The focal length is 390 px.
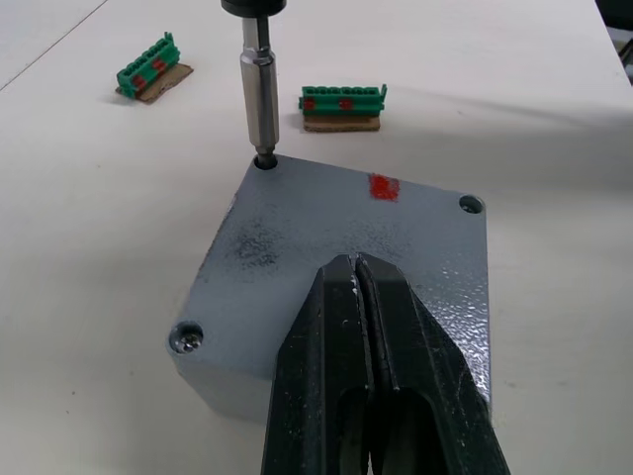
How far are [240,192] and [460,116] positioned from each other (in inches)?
6.79

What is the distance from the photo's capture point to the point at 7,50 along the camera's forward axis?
0.816 ft

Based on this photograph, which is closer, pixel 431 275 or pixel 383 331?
pixel 383 331

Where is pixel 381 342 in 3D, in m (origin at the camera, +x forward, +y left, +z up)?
(0.065, -0.011, -0.018)

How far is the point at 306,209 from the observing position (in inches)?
4.53

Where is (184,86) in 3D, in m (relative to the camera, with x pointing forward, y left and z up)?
(0.235, 0.081, 0.091)

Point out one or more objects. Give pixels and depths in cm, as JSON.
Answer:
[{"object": "lid", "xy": [347, 247], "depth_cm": 10.9}, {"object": "box", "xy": [223, 372], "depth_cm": 8.9}, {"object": "screw", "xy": [188, 340], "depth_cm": 9.2}]

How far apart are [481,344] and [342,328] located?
1.67 inches

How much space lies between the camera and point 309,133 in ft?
0.71

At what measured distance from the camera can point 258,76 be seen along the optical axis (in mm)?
100

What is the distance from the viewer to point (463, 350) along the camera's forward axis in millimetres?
89

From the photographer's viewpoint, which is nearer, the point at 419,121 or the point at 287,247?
the point at 287,247

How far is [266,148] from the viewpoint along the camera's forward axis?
0.12 metres

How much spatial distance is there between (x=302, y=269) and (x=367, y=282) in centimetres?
2.2

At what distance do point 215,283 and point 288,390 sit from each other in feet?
0.15

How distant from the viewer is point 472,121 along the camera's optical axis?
234 mm

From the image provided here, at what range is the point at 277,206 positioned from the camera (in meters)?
0.12

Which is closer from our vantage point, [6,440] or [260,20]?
[260,20]
